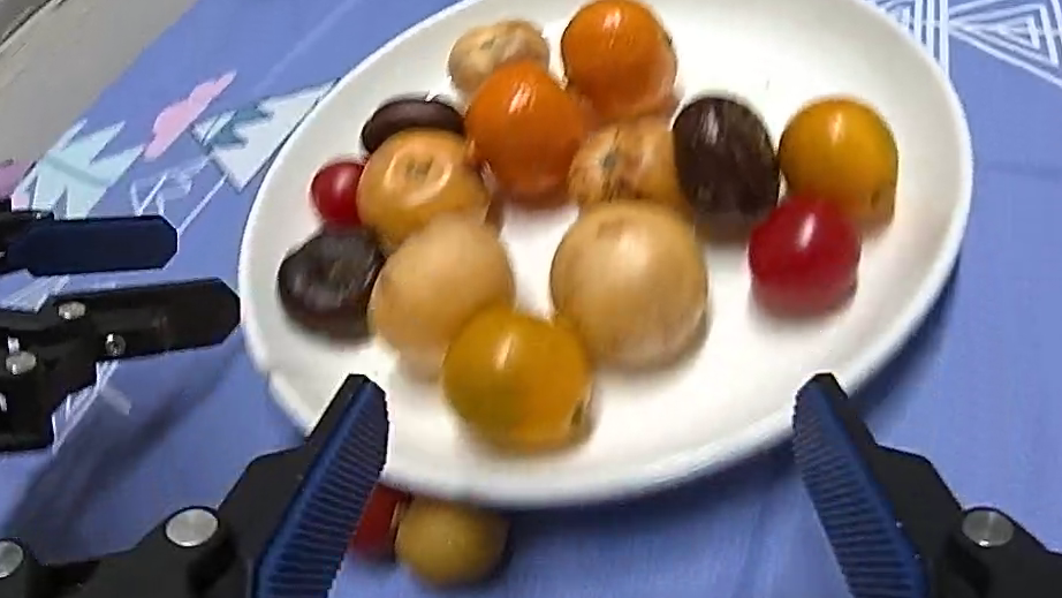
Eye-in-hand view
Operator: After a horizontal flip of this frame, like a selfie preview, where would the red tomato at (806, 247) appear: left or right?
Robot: Left.
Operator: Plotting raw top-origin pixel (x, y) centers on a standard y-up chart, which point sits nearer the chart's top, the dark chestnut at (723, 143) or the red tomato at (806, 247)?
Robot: The red tomato.
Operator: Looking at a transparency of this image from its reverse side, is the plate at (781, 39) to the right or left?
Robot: Left.
